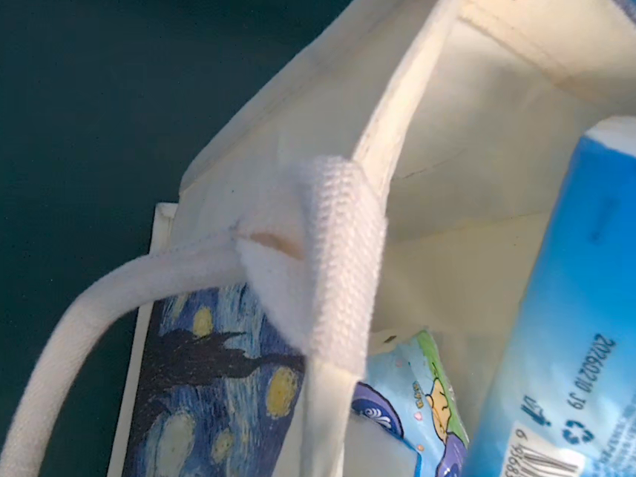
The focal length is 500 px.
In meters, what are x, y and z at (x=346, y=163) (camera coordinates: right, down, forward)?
(0.005, -0.014, 0.098)

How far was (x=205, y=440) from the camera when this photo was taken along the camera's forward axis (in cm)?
20.7

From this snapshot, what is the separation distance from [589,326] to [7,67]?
13.58 inches

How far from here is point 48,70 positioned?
319 mm

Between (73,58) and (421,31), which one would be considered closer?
(421,31)

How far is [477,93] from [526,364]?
85mm

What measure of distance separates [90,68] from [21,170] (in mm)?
83

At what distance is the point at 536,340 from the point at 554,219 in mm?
38

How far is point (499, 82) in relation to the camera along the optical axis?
0.543ft

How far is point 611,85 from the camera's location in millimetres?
163

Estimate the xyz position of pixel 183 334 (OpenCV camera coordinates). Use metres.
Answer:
(-0.067, 0.045, 0.243)

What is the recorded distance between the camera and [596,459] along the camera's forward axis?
171mm

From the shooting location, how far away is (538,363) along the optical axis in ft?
0.55

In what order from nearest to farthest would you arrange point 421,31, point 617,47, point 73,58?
point 421,31, point 617,47, point 73,58

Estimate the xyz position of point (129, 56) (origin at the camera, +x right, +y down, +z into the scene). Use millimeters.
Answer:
(-138, -123, 350)

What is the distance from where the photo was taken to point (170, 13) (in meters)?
0.37

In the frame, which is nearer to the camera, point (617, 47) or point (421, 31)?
point (421, 31)

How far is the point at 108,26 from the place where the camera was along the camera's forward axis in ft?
1.13

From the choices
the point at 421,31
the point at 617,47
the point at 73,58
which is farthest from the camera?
the point at 73,58

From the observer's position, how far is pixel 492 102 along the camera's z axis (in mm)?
176

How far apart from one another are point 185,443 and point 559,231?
0.557ft

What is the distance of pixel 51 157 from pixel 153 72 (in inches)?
3.76
